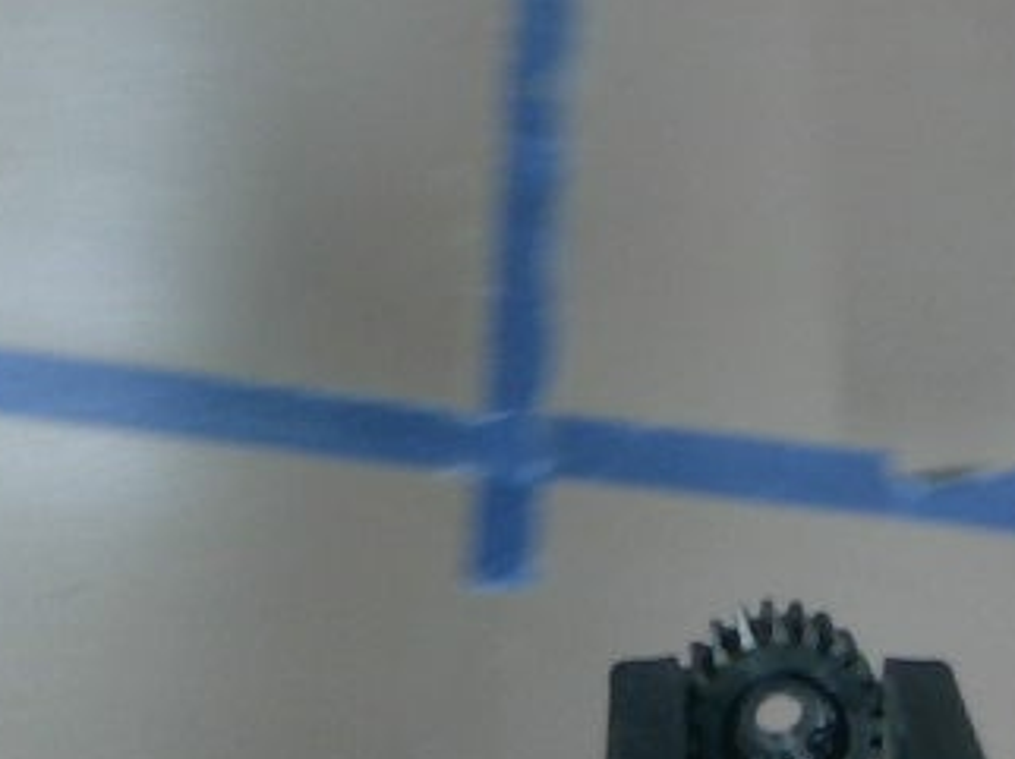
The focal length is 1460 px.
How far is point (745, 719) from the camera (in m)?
0.144
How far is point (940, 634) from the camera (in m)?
0.217
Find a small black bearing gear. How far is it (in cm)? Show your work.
Location: (789, 700)
Endpoints: (693, 719), (882, 713)
Apparent size = √((882 - 693)² + (719 - 713)²) = 189 px
Real size ≈ 1.9 cm
Depth = focal length × real size / apparent size = 1460 × 1.9 / 189 = 14.7 cm
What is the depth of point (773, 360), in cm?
21.1
